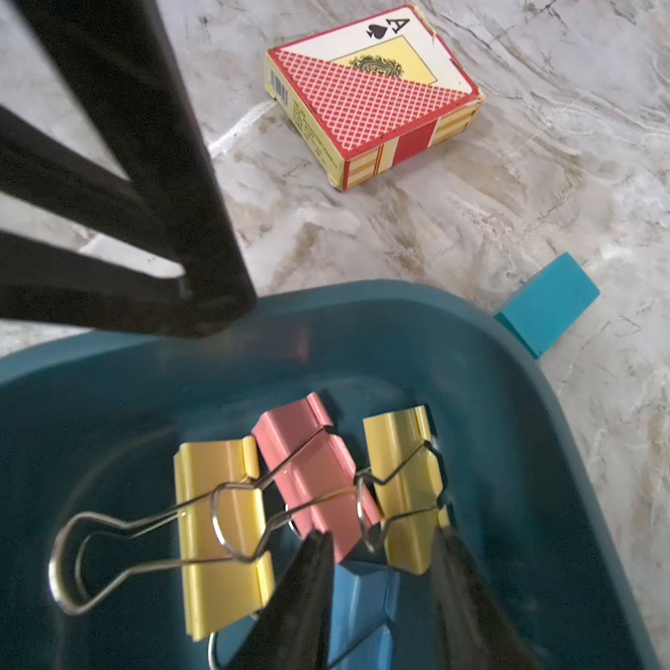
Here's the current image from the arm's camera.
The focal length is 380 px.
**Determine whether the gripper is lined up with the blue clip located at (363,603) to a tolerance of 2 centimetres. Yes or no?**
No

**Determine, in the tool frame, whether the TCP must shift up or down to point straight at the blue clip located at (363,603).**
Down

